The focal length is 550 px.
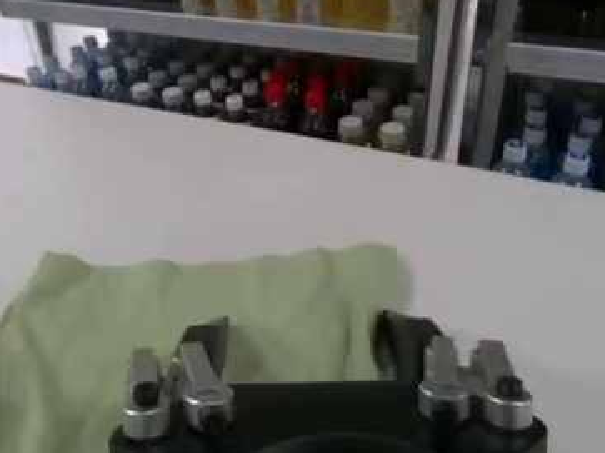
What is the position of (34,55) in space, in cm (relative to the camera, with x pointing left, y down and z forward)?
(101.2, -64.3, 204.8)

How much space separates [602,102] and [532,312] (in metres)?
0.755

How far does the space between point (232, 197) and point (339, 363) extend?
13.6 cm

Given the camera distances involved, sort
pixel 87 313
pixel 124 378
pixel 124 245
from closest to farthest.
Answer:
pixel 124 378 < pixel 87 313 < pixel 124 245

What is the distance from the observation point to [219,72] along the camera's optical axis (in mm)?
1102

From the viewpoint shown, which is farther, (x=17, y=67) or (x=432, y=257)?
(x=17, y=67)

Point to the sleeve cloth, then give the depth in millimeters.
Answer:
(140, 318), 244 millimeters

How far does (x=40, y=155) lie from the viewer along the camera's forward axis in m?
0.373

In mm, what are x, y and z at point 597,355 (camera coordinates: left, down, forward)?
(-116, 51, 218)

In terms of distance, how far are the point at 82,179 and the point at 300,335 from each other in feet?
0.638

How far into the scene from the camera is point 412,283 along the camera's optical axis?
0.255 metres

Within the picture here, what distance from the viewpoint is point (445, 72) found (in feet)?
2.246

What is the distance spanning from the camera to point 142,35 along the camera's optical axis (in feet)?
3.986

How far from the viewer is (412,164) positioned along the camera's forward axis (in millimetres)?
341

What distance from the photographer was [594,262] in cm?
26.1

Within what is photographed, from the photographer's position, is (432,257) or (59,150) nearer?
(432,257)

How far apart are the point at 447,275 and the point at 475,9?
47.6 cm

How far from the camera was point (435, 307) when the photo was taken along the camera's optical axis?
0.797 feet
